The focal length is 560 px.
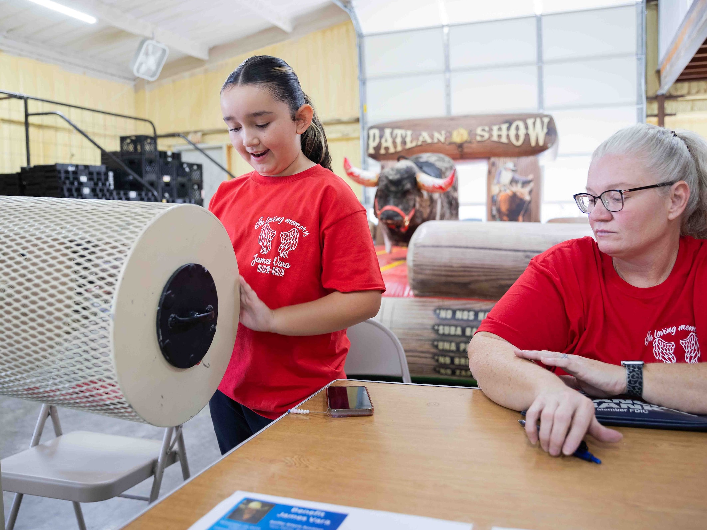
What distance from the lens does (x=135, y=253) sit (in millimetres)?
659

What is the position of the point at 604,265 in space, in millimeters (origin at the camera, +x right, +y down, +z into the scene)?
(545, 1, 1217)

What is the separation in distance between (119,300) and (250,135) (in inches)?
23.6

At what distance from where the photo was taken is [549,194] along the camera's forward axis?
9112 mm

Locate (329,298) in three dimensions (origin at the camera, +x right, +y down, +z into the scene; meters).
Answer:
(-0.05, 0.07, 1.14)

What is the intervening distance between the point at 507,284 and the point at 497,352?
135cm

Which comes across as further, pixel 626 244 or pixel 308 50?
pixel 308 50

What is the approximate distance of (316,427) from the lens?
904 millimetres

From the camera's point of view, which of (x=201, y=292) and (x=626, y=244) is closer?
(x=201, y=292)

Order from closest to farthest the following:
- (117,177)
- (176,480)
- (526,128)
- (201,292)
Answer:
(201,292), (176,480), (526,128), (117,177)

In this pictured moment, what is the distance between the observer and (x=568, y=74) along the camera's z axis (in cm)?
877

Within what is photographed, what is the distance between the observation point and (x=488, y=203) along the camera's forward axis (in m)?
6.79

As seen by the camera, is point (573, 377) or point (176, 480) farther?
point (176, 480)

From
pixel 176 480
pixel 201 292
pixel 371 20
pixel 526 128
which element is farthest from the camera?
pixel 371 20

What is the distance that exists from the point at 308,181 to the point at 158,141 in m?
12.0

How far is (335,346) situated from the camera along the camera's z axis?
4.19 feet

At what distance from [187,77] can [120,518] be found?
427 inches

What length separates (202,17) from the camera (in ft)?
32.4

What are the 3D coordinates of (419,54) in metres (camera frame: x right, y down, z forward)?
(1.15, -3.65, 9.61)

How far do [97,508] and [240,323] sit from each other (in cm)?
181

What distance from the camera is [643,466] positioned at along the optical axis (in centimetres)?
74

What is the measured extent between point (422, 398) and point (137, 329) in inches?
22.3

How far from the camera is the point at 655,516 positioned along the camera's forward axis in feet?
2.03
